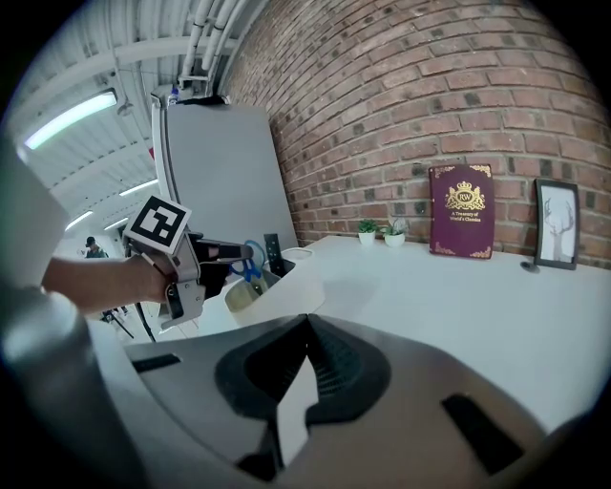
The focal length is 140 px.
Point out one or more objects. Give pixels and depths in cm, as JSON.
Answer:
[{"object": "scissors", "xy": [251, 264], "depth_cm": 25.3}, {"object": "container", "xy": [294, 294], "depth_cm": 22.8}]

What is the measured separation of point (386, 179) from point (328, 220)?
32.6 centimetres

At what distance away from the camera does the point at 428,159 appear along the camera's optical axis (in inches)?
12.02

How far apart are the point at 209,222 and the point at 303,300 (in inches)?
20.35

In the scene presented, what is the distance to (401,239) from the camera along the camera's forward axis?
0.399 meters

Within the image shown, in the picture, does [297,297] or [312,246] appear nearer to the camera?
[297,297]

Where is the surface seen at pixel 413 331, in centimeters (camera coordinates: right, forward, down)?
(15.6, 16.4, 12.9)

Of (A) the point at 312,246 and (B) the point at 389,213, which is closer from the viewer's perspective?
(B) the point at 389,213

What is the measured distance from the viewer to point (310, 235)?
0.838 metres

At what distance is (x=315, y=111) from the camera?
49.2 centimetres

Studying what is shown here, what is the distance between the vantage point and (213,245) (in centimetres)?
18.8

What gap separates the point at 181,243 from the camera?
14.3cm

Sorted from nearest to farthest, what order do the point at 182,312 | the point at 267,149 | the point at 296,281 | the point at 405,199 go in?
the point at 182,312 → the point at 296,281 → the point at 405,199 → the point at 267,149

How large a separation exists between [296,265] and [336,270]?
0.596 ft

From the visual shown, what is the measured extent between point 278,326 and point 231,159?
2.324 feet

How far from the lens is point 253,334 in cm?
7.1

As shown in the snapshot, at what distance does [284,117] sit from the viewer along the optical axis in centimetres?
62.7

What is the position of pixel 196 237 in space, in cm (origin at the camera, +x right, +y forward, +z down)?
(-15.1, 16.8, -0.9)
